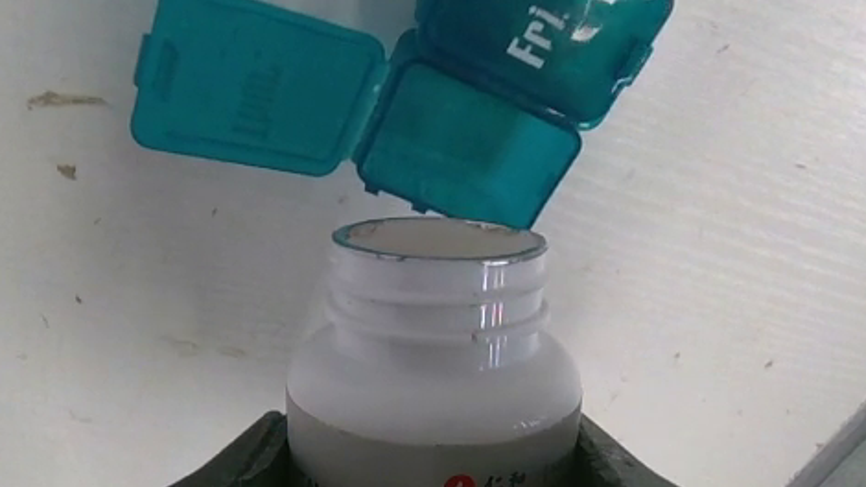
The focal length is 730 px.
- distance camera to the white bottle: 10.4cm.
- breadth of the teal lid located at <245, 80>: 2.7cm.
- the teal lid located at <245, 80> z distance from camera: 11.8cm.
